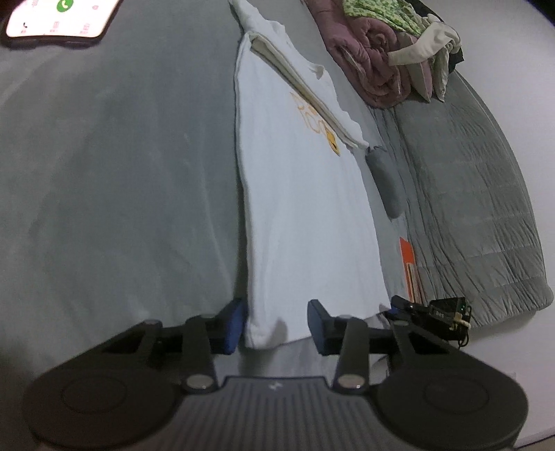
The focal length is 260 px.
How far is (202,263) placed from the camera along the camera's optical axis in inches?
5.39

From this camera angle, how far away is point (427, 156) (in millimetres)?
945

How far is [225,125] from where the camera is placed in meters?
0.181

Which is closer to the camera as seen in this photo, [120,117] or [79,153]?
[79,153]

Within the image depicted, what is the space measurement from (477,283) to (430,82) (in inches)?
36.94

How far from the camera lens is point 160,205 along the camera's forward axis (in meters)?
0.121

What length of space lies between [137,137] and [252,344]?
0.133 meters

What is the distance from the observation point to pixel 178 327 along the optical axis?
0.299ft

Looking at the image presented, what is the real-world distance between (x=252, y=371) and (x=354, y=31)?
3.793ft

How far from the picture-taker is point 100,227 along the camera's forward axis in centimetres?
9.2

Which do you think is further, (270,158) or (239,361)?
(270,158)

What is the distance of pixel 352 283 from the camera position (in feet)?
0.995

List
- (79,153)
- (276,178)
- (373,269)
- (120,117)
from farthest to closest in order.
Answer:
(373,269) > (276,178) > (120,117) > (79,153)

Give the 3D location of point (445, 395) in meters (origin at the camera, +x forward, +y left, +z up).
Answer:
(0.046, -0.042, -0.038)

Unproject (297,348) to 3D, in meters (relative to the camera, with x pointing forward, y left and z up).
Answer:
(0.191, -0.017, -0.081)

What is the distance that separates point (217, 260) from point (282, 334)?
6.8 cm

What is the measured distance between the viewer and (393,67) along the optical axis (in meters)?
0.848

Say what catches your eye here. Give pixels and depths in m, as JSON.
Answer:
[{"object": "shirt", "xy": [298, 207], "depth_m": 0.234}, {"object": "bed", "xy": [121, 173], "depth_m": 0.105}]
